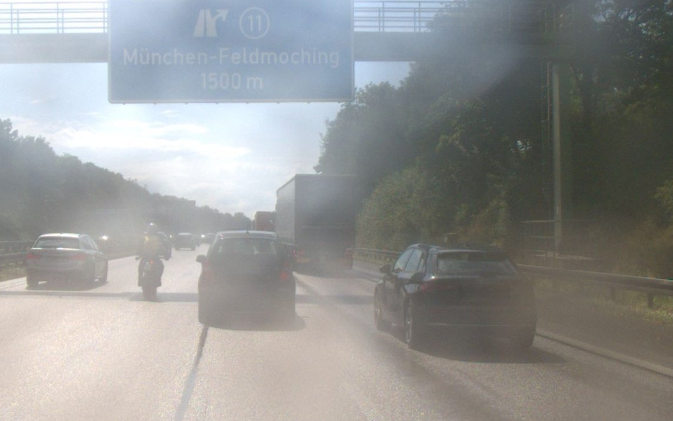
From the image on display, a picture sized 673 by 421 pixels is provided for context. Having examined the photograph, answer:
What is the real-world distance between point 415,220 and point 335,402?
54742 mm

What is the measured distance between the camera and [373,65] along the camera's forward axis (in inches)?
1221

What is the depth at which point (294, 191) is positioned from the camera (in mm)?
39366

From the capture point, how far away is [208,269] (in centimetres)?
1613

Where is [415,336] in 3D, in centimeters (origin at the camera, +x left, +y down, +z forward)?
(-109, 166, 1314)

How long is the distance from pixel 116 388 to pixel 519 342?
20.3 feet

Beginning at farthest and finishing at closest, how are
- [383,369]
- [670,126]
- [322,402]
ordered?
1. [670,126]
2. [383,369]
3. [322,402]

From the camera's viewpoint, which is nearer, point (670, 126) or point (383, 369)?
point (383, 369)

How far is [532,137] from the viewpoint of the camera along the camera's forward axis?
4105cm

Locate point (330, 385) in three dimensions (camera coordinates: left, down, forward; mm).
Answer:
(63, 1734, 9808)

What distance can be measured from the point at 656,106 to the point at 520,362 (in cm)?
2435

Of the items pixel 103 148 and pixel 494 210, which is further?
pixel 494 210

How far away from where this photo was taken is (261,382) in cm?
989

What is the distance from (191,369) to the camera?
10842 mm

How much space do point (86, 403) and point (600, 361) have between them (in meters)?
6.83

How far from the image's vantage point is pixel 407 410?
27.3ft

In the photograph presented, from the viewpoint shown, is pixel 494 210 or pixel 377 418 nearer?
pixel 377 418

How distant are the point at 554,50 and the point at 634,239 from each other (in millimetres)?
6655

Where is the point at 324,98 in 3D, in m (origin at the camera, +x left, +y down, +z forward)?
(0.40, -3.46, 30.89)

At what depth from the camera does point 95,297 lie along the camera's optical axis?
72.3 feet

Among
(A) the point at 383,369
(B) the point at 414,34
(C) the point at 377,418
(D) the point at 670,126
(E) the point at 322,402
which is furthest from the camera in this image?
(D) the point at 670,126

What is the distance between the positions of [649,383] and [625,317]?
367 inches

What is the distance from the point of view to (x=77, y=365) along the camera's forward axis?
10668 millimetres
